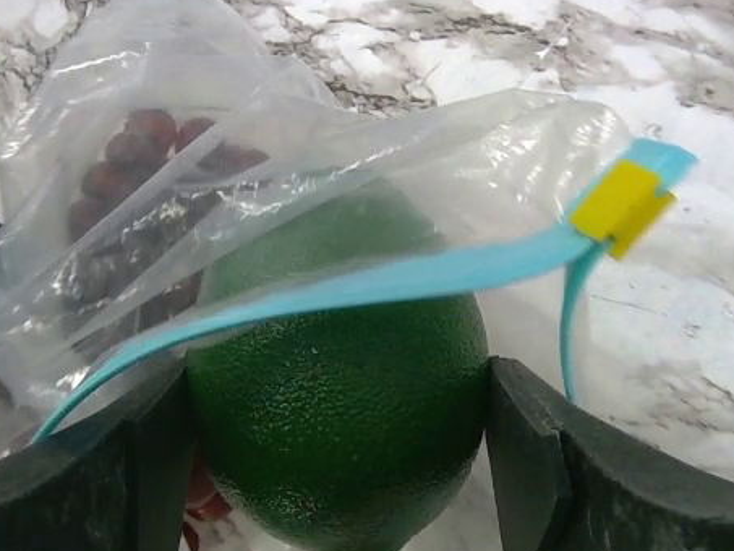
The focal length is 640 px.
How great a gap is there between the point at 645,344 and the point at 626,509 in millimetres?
168

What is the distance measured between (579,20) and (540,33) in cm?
1.7

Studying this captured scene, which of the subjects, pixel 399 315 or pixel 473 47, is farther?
pixel 473 47

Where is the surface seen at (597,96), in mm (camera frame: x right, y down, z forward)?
(93, -73, 259)

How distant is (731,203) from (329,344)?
0.595ft

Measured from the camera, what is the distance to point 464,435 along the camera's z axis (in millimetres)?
128

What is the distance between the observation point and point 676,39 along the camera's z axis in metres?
0.257

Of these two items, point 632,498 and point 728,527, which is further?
point 632,498

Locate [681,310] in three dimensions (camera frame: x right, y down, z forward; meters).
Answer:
(0.110, 0.012, 0.222)

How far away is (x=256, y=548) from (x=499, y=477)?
0.469ft

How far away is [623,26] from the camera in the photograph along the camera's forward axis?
0.872ft

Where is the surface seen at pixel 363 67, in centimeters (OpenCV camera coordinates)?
(-0.1, -9.7, 29.8)

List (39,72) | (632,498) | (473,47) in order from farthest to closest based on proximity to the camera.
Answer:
(39,72)
(473,47)
(632,498)

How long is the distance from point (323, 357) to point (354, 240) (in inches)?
0.99

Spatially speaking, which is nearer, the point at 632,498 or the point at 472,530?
the point at 632,498

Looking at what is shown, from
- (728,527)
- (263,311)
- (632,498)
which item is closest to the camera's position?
(728,527)

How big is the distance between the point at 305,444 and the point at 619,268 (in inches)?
6.28

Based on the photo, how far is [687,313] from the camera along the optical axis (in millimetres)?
221

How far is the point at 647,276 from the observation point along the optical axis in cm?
22.9

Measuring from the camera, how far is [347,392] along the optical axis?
11.7 centimetres

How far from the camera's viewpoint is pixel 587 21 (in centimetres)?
27.2

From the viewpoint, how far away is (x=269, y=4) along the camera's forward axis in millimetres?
330

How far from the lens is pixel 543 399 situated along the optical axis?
0.365 ft
